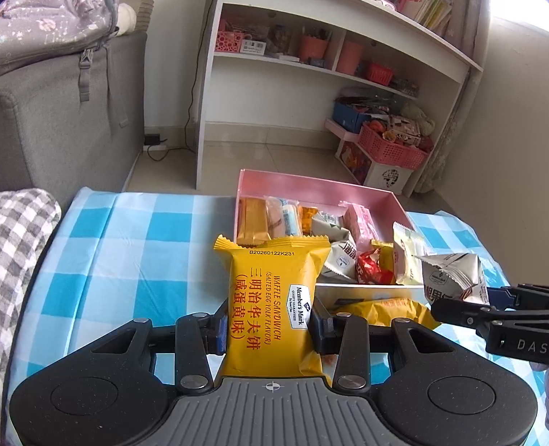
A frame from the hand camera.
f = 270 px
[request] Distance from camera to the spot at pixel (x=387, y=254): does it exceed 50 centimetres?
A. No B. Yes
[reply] A
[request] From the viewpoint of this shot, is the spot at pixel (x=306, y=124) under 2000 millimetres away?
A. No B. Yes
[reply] B
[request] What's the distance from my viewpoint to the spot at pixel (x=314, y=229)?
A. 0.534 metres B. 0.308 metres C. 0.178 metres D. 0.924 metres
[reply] B
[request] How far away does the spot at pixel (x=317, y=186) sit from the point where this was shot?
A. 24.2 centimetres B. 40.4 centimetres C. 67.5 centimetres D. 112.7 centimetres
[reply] B
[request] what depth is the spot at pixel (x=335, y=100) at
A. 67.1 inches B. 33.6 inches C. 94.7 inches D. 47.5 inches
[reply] D
